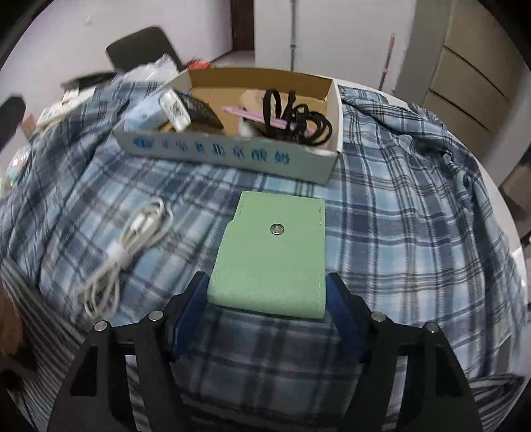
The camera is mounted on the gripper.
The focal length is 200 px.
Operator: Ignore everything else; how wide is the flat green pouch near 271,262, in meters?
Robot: 0.070
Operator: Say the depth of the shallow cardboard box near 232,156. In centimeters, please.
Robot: 17.1
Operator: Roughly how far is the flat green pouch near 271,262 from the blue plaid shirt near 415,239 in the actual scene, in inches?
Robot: 5.2
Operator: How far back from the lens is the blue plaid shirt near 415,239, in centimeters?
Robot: 14.7
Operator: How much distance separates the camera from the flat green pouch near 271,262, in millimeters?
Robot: 126
